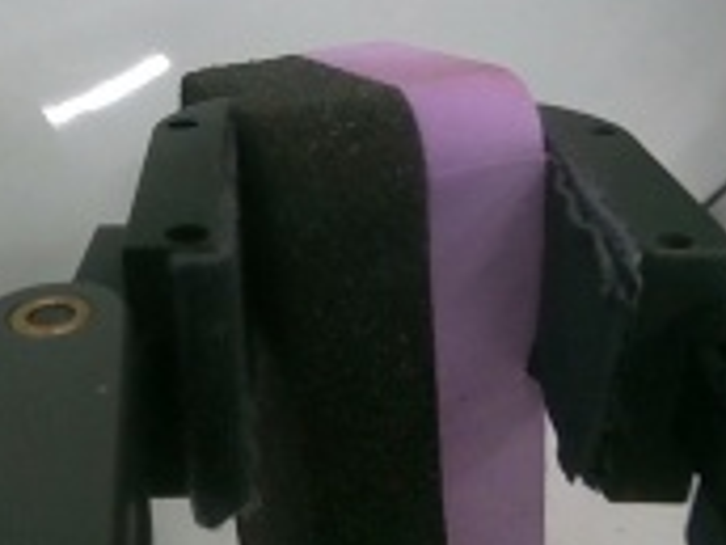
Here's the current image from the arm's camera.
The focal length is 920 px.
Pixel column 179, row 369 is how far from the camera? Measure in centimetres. Maybe 8.4 cm.
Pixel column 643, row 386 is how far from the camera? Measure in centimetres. Maybe 9.0 cm.
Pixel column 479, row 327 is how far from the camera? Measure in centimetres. Maybe 10.9 cm.
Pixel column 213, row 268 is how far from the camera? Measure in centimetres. Maybe 8.0 cm.
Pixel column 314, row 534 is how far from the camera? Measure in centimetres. Maybe 11.2 cm.
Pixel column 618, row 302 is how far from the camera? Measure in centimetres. Maybe 9.0 cm.
